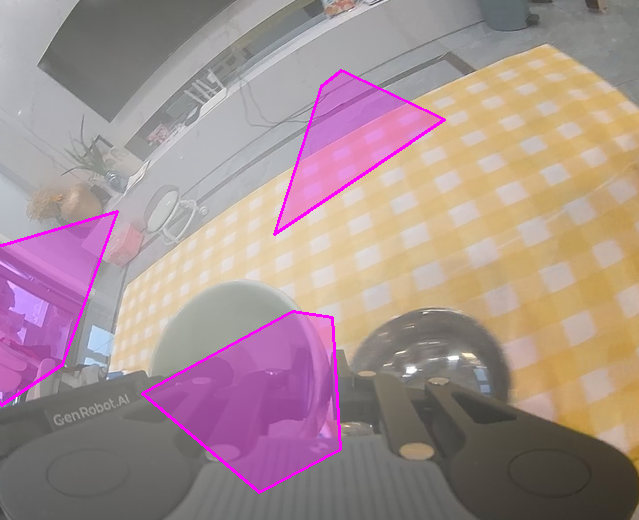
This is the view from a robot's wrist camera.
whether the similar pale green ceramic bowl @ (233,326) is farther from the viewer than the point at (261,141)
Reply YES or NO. NO
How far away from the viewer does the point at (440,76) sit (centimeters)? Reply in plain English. The camera depth at the point at (440,76) is 113.8 cm.
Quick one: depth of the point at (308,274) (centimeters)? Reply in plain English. In this image, the depth of the point at (308,274) is roughly 43.9 cm.
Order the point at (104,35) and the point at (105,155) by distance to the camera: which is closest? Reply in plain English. Looking at the point at (104,35) and the point at (105,155), the camera sits closer to the point at (104,35).
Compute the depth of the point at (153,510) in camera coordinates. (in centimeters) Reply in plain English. Measured from the camera, the point at (153,510) is 3.5 cm away.
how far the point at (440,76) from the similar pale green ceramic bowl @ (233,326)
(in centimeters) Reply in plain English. Straight-line distance, the point at (440,76) to the similar pale green ceramic bowl @ (233,326): 137.2 cm.
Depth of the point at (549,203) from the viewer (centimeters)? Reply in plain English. The point at (549,203) is at a depth of 29.3 cm.
